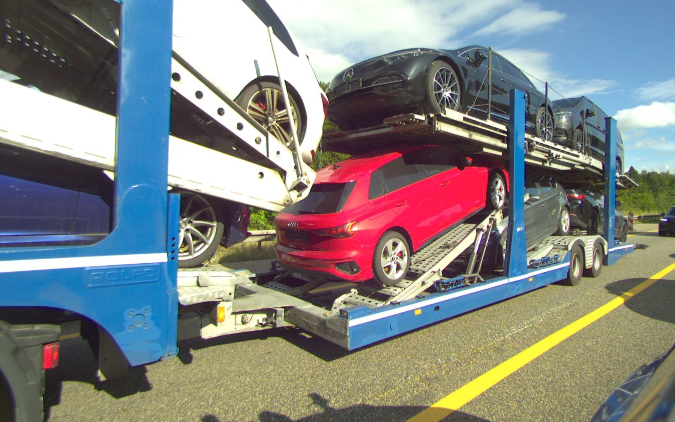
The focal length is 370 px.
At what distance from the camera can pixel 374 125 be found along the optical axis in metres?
6.28

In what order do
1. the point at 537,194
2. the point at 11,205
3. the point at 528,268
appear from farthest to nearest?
1. the point at 537,194
2. the point at 528,268
3. the point at 11,205

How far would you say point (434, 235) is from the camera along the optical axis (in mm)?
4917

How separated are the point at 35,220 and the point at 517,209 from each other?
5.54 meters

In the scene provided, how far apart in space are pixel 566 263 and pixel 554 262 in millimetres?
451

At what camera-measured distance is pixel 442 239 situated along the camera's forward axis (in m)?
5.37

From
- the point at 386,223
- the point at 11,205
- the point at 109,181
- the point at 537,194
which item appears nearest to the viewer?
the point at 11,205

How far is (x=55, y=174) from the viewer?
2180 mm

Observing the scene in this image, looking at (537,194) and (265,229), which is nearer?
(265,229)

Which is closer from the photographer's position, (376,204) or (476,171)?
(376,204)

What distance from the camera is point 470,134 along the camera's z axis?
483 cm

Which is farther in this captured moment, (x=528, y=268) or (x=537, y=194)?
(x=537, y=194)

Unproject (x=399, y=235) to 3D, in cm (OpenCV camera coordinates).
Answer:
(75, 28, 449)

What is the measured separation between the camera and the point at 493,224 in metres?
5.51

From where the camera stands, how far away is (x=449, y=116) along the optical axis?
4.63m

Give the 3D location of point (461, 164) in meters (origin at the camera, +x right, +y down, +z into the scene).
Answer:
(1.83, -0.67, 5.52)

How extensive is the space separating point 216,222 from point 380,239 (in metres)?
1.99

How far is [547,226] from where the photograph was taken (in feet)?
23.8

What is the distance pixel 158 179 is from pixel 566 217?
334 inches

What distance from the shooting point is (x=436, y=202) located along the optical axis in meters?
4.96

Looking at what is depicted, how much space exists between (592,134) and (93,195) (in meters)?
9.34

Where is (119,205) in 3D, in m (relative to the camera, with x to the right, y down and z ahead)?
(-1.41, -0.03, 2.39)

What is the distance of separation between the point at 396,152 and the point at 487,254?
1946 millimetres
